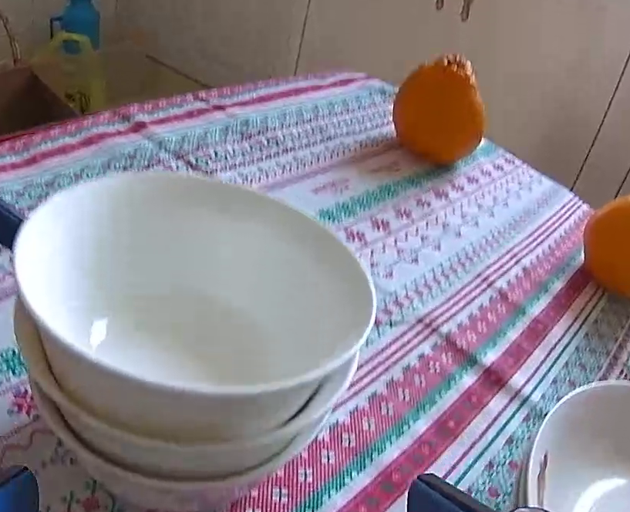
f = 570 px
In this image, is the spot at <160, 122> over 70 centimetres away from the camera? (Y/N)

N.

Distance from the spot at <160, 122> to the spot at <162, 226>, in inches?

approx 10.2 inches

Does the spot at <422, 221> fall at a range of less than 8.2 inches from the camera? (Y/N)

N.

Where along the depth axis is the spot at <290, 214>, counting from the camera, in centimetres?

About 21.4 centimetres.

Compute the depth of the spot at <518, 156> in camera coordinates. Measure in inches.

It's roughly 44.6 inches from the lens.

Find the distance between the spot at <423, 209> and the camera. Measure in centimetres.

Roughly 42.7 centimetres.

